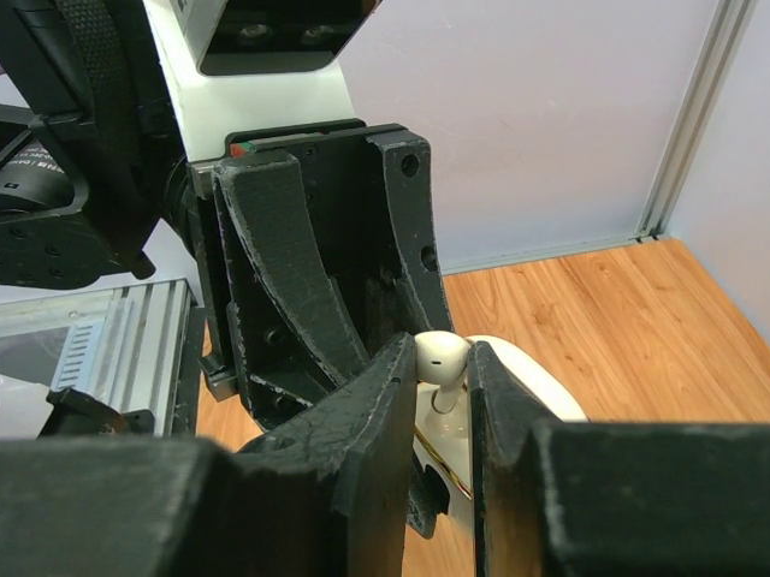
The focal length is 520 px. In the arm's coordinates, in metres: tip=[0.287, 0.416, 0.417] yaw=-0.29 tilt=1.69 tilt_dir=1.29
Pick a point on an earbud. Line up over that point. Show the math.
Earbud: pixel (444, 349)
Where the gripper would land: below the picture
Gap right in the picture ≈ 0.000 m
Gap up in the picture ≈ -0.006 m (measured parallel to the ground, though from here the point appears above the landing spot)
Picture right, in the arm's axes = (cos(yaw), sin(yaw)) = (cos(-0.29), sin(-0.29)) = (0.958, -0.286)
Picture up, in the arm's axes = (-sin(yaw), cos(yaw)) = (0.286, 0.958)
Move = gap right × picture right + gap up × picture up = 0.000 × (0.958, -0.286) + (-0.006) × (0.286, 0.958) = (-0.002, -0.006) m
Target = tip + move = (0.287, 0.416) + (-0.002, -0.006) = (0.285, 0.410) m
Distance to move = √((-0.002)² + (-0.006)²) = 0.006 m
Lined up already (within 0.02 m)? 0.006 < 0.02, so yes
